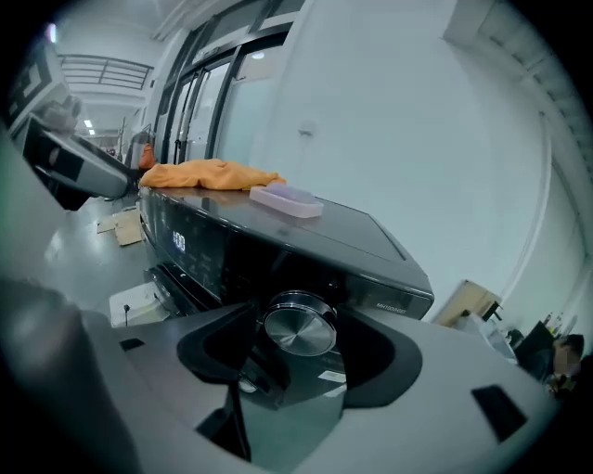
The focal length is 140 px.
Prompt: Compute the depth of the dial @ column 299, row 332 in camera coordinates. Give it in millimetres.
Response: 102 mm

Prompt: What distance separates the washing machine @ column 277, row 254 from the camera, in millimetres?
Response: 108 mm

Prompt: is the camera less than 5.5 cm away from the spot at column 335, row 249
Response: No

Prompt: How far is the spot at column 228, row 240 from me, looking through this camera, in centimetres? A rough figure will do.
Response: 12 cm

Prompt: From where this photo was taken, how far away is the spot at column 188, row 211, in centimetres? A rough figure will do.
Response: 14 cm

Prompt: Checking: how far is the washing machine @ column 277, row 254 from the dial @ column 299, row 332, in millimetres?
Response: 67 mm

